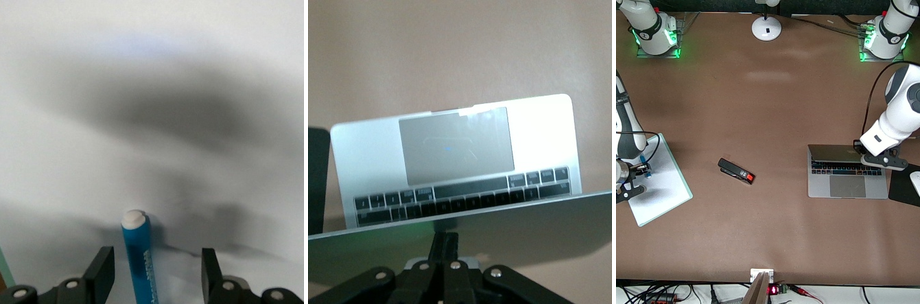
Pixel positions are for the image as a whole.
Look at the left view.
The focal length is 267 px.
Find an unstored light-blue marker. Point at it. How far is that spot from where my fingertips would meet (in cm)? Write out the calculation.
Where the fingertips would meet: pixel (159, 262), depth ≈ 16.4 cm
Unstored light-blue marker: pixel (141, 263), depth ≈ 16.6 cm
Forward = object depth − fingertip depth = 16.6 − 16.4 = 0.2 cm
Right of the fingertips ≈ -1.1 cm
Down from the fingertips ≈ 0.2 cm
Straight-line distance = √(forward² + right² + down²) = √(0.2² + (-1.1)² + 0.2²) = 1.1 cm
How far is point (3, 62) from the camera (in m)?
0.15
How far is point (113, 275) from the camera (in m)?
0.16
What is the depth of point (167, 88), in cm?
14.5
